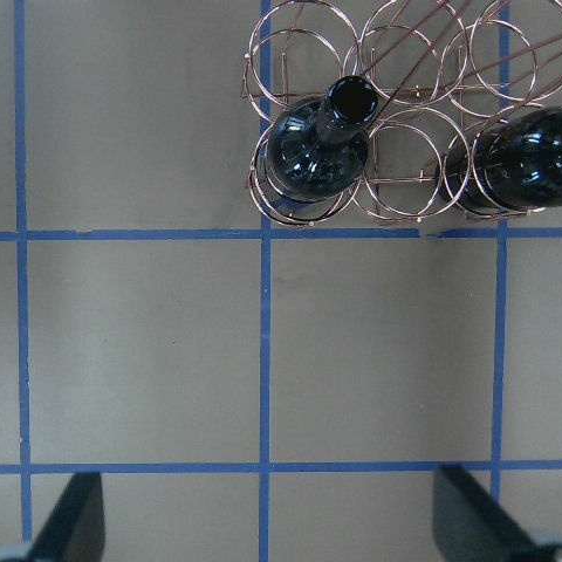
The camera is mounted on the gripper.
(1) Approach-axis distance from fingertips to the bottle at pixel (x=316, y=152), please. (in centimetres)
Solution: Something like 21.1 centimetres.
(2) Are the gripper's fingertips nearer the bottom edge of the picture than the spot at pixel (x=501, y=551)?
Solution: No.
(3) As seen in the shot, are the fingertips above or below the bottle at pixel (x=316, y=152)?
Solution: The fingertips appear below the bottle at pixel (x=316, y=152) in the shot.
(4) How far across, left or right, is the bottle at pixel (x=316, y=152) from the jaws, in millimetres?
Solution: It's 49 millimetres to the right.
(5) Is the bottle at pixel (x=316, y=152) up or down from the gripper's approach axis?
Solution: The gripper should go up.
